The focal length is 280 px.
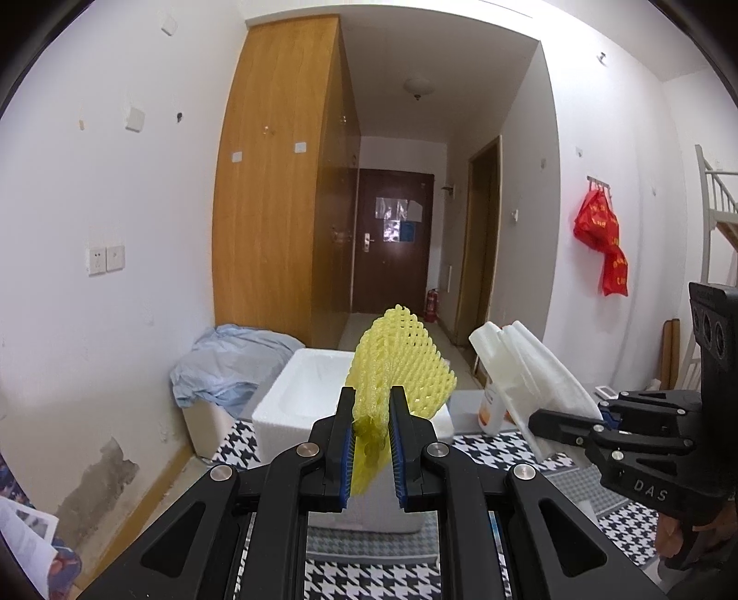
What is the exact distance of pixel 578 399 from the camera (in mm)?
138

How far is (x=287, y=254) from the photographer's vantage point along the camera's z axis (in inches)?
54.09

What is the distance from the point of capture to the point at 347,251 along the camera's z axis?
3053mm

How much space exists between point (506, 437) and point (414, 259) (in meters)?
3.58

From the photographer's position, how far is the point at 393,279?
3.92m

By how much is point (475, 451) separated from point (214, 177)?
164.8 cm

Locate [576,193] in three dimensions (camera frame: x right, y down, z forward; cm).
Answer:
(112.0, -69.5, 113.2)

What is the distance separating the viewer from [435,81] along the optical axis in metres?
1.77

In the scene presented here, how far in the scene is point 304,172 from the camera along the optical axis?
125.5cm

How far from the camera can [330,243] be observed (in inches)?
75.59

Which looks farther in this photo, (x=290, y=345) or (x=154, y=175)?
(x=290, y=345)

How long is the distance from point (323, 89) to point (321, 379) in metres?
1.51

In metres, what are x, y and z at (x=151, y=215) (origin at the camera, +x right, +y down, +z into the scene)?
(-0.882, -0.423, 0.829)

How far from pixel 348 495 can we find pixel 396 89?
2.97 m

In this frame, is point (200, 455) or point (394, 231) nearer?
point (200, 455)

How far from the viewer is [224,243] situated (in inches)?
53.31

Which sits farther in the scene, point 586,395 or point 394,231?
point 394,231
